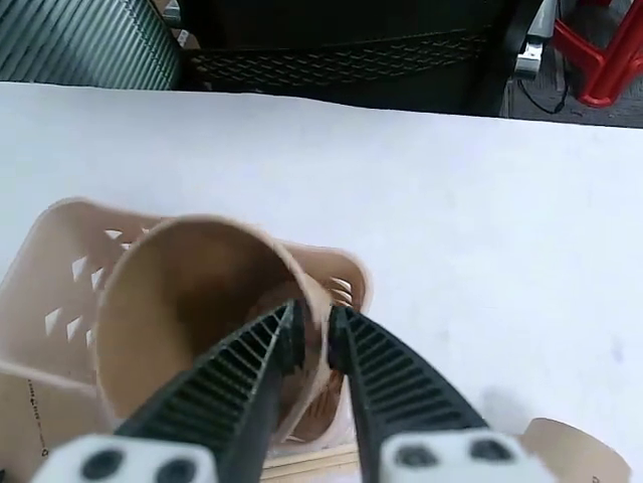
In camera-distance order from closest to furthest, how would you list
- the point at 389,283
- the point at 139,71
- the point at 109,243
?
the point at 109,243, the point at 389,283, the point at 139,71

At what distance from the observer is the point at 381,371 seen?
0.336 ft

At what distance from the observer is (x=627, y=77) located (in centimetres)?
121.2

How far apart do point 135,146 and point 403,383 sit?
37.8cm

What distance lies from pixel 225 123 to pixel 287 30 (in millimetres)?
208

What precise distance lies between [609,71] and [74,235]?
1.36 m

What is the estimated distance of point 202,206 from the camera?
374 mm

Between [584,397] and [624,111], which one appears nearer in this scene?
[584,397]

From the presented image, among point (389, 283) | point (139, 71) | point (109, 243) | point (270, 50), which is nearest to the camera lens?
point (109, 243)

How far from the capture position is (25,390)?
0.27 metres

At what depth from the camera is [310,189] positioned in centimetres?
37.2

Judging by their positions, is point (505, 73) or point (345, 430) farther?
point (505, 73)

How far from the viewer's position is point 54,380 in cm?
19.3

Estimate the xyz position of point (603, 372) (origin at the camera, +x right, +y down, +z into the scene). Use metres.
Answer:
(0.176, 0.085, 0.296)

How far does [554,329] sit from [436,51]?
39.1cm

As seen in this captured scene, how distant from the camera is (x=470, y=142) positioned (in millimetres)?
379

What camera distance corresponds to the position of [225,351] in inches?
4.22

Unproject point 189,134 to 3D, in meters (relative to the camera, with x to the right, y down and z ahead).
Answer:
(-0.128, -0.096, 0.405)

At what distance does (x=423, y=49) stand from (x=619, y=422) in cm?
45.0

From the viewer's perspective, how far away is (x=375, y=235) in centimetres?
35.1

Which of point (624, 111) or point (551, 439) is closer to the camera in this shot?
point (551, 439)

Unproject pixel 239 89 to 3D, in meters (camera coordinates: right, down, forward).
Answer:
(-0.133, -0.219, 0.651)

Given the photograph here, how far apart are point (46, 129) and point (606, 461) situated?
492 mm
